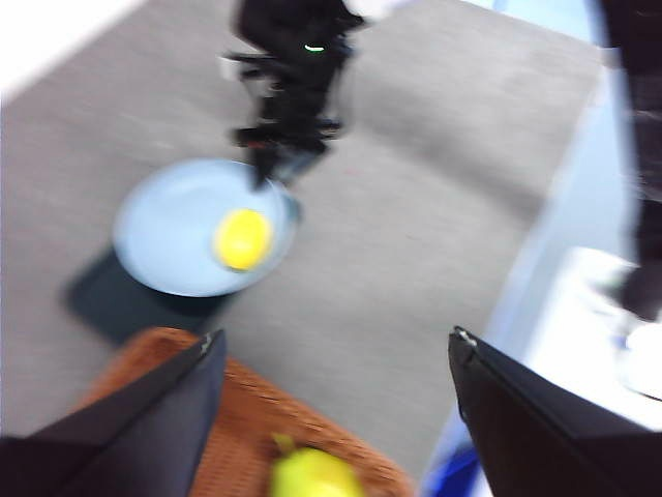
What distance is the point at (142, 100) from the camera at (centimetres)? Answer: 72.9
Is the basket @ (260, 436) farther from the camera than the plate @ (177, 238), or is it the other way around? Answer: plate
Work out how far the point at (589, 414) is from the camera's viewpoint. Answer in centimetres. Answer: 8.5
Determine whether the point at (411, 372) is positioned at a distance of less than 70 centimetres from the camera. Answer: yep
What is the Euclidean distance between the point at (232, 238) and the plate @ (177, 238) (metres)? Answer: 0.099
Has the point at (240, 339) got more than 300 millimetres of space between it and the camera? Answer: yep
